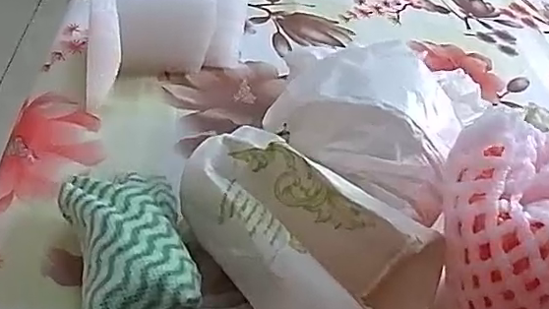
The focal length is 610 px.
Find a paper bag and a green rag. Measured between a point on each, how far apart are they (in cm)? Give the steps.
Paper bag: at (338, 275), depth ≈ 20.8 cm
Green rag: at (142, 278), depth ≈ 18.2 cm
Offset in the image plane ≈ 6.5 cm
Depth offset = 20.8 − 18.2 = 2.6 cm
Total distance = √(offset in the image plane² + depth offset²) = √(6.5² + 2.6²) = 7.0 cm
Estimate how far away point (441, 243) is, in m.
0.196
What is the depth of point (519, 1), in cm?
51.8
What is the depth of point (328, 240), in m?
0.209
